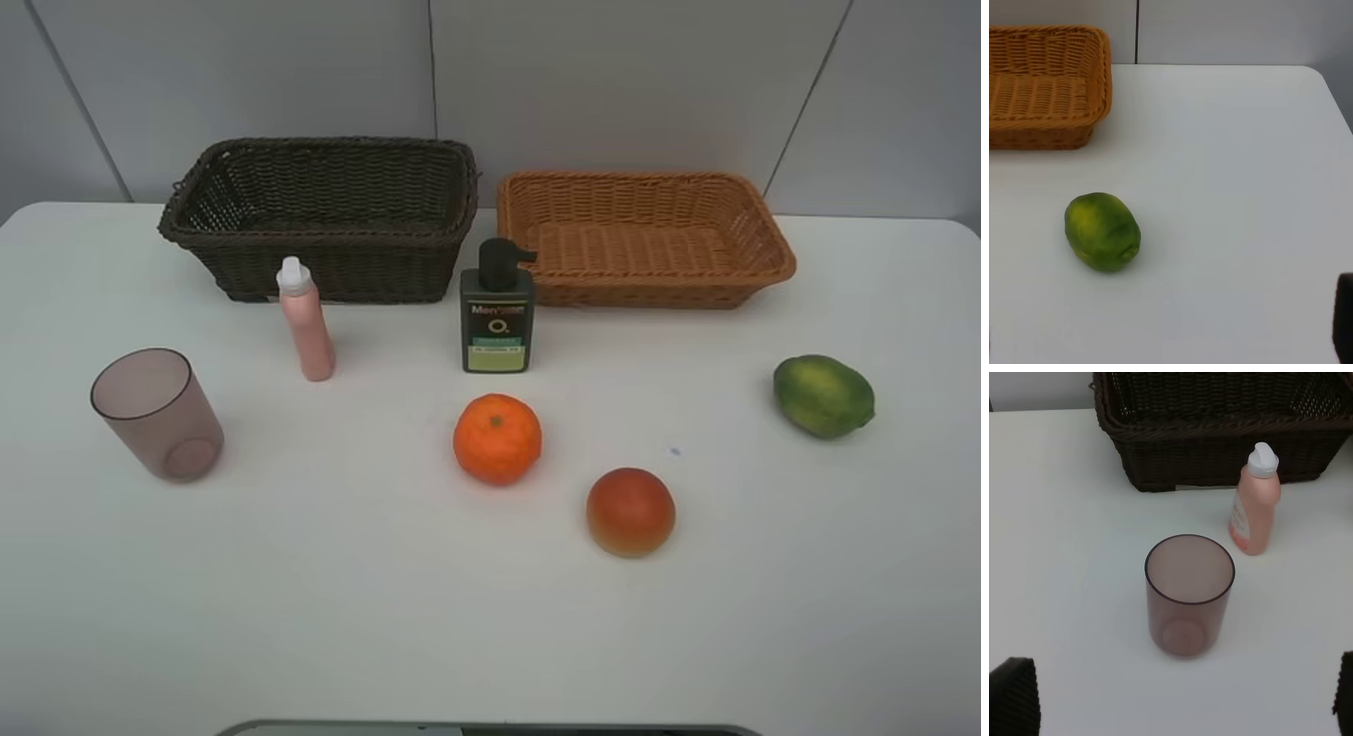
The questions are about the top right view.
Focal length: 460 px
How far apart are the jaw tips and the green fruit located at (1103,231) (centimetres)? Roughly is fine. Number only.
28
